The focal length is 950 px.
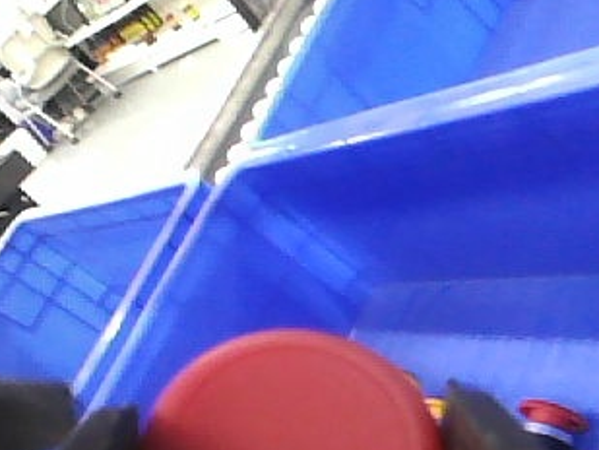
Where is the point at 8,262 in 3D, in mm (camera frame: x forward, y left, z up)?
(1125, 345, -45)

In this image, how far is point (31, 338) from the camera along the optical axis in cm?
112.5

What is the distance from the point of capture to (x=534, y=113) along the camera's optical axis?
476 mm

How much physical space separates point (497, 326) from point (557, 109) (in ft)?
0.592

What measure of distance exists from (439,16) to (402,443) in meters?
0.779

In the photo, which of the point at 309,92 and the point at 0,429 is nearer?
the point at 0,429

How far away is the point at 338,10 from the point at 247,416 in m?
0.713

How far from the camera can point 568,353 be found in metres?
0.544

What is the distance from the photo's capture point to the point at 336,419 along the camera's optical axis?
0.340 feet

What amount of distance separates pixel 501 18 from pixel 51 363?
0.651 m

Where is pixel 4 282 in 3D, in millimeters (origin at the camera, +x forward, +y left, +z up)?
(1119, 348, -67)

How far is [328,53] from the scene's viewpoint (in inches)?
30.59

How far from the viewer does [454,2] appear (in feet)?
2.807

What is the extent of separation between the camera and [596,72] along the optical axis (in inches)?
17.24

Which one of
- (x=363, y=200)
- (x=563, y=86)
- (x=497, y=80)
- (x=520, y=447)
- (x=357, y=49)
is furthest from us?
(x=357, y=49)

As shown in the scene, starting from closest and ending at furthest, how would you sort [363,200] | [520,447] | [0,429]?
1. [520,447]
2. [0,429]
3. [363,200]

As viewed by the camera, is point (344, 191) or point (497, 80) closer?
point (497, 80)

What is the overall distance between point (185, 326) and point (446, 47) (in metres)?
0.356

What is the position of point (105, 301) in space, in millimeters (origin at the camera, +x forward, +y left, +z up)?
(1171, 239, -94)

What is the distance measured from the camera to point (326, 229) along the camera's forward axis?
0.715 metres

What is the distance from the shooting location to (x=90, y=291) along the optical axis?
3.812ft

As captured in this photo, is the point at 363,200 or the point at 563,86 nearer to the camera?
the point at 563,86

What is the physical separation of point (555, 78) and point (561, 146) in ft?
0.153
